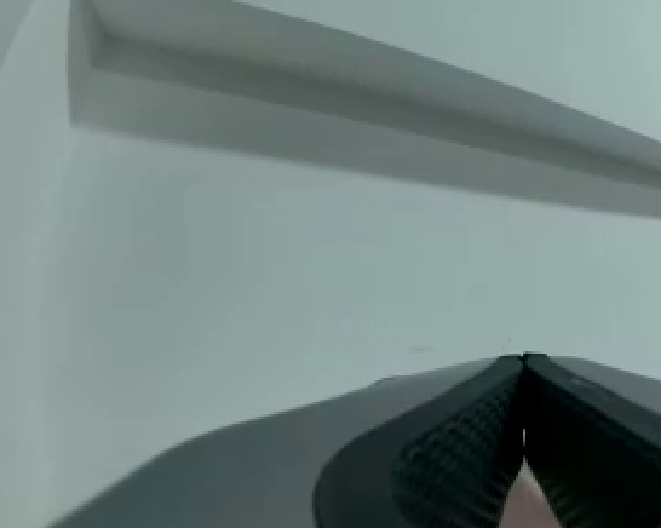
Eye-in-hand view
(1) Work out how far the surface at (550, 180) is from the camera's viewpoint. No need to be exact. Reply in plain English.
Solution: It's about 27 inches away.
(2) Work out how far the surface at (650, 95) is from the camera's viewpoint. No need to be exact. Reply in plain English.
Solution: It's about 22 inches away.
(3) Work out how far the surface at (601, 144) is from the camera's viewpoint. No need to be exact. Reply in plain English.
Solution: It's about 25 inches away.
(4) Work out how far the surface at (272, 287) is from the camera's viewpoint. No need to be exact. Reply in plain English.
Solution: It's about 23 inches away.
